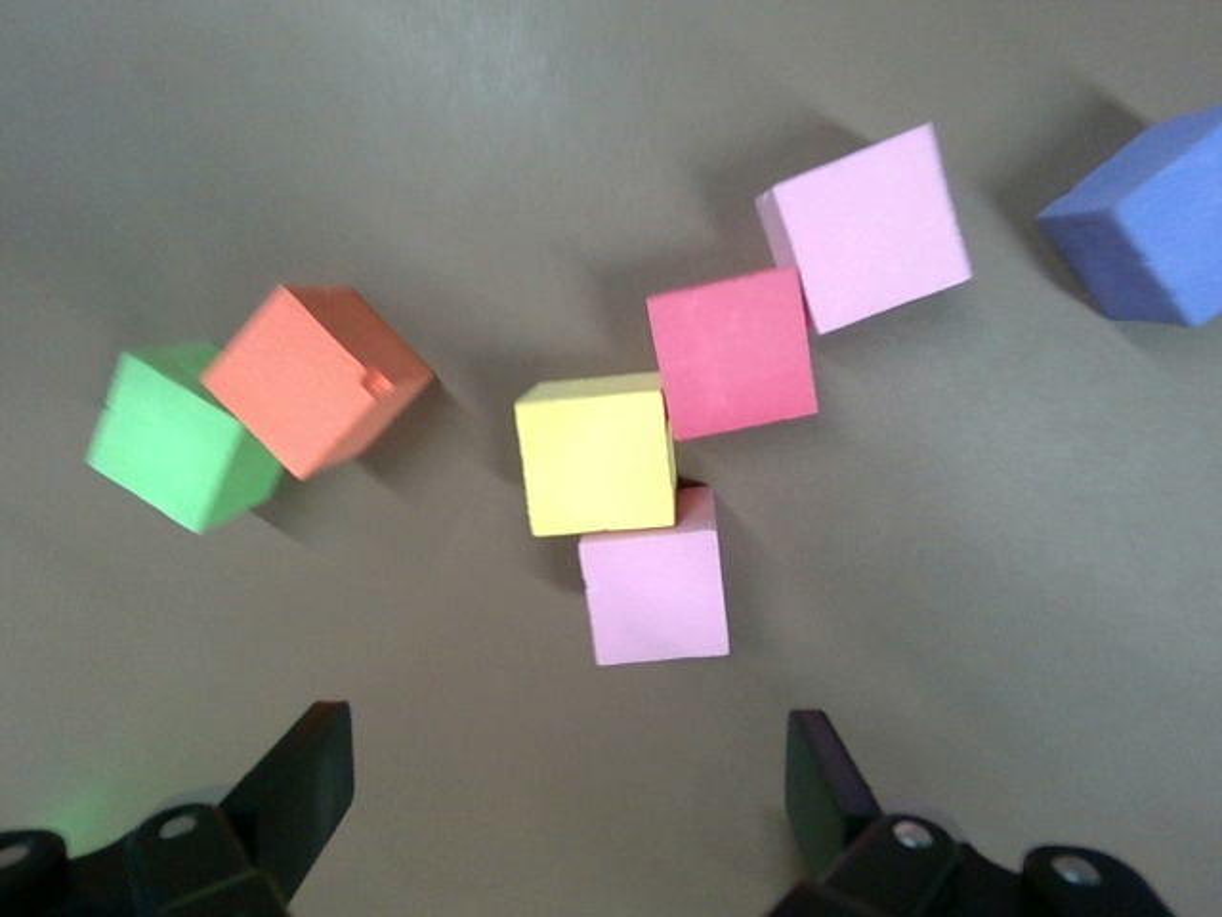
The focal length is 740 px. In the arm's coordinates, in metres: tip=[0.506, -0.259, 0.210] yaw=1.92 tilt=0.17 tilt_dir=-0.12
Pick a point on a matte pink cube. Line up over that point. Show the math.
Matte pink cube: pixel (732, 339)
Going straight down, the gripper lands at: (621, 524)
Error right in the picture ≈ 0.045 m
Error up in the picture ≈ 0.078 m
Picture right, in the arm's axes = (cos(yaw), sin(yaw)) = (cos(1.92), sin(1.92)) = (-0.342, 0.940)
Picture up, in the arm's axes = (-sin(yaw), cos(yaw)) = (-0.940, -0.342)
Move = error right × picture right + error up × picture up = 0.045 × (-0.342, 0.940) + 0.078 × (-0.940, -0.342) = (-0.089, 0.016) m
Target = tip + move = (0.506, -0.259) + (-0.089, 0.016) = (0.417, -0.243) m
Length of the move = √((-0.089)² + 0.016²) = 0.090 m
Lined up before moving (within 0.02 m)? 0.090 ≥ 0.02, so no
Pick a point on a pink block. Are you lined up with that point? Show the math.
Pink block: pixel (867, 228)
Going straight down, the gripper lands at: (621, 524)
Error right in the picture ≈ 0.096 m
Error up in the picture ≈ 0.119 m
Picture right, in the arm's axes = (cos(yaw), sin(yaw)) = (cos(1.92), sin(1.92)) = (-0.342, 0.940)
Picture up, in the arm's axes = (-sin(yaw), cos(yaw)) = (-0.940, -0.342)
Move = error right × picture right + error up × picture up = 0.096 × (-0.342, 0.940) + 0.119 × (-0.940, -0.342) = (-0.145, 0.050) m
Target = tip + move = (0.506, -0.259) + (-0.145, 0.050) = (0.361, -0.209) m
Length of the move = √((-0.145)² + 0.050²) = 0.153 m
Lined up (within 0.02 m)? 0.153 ≥ 0.02, so no
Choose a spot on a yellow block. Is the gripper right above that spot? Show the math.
Yellow block: pixel (596, 444)
Going straight down, the gripper lands at: (621, 524)
Error right in the picture ≈ -0.009 m
Error up in the picture ≈ 0.035 m
Picture right, in the arm's axes = (cos(yaw), sin(yaw)) = (cos(1.92), sin(1.92)) = (-0.342, 0.940)
Picture up, in the arm's axes = (-sin(yaw), cos(yaw)) = (-0.940, -0.342)
Move = error right × picture right + error up × picture up = -0.009 × (-0.342, 0.940) + 0.035 × (-0.940, -0.342) = (-0.030, -0.020) m
Target = tip + move = (0.506, -0.259) + (-0.030, -0.020) = (0.476, -0.279) m
Length of the move = √((-0.030)² + (-0.020)²) = 0.036 m
Lined up (within 0.02 m)? 0.036 ≥ 0.02, so no
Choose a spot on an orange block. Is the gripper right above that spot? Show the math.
Orange block: pixel (316, 373)
Going straight down, the gripper lands at: (621, 524)
Error right in the picture ≈ -0.127 m
Error up in the picture ≈ 0.066 m
Picture right, in the arm's axes = (cos(yaw), sin(yaw)) = (cos(1.92), sin(1.92)) = (-0.342, 0.940)
Picture up, in the arm's axes = (-sin(yaw), cos(yaw)) = (-0.940, -0.342)
Move = error right × picture right + error up × picture up = -0.127 × (-0.342, 0.940) + 0.066 × (-0.940, -0.342) = (-0.019, -0.142) m
Target = tip + move = (0.506, -0.259) + (-0.019, -0.142) = (0.487, -0.401) m
Length of the move = √((-0.019)² + (-0.142)²) = 0.143 m
Lined up (within 0.02 m)? 0.143 ≥ 0.02, so no
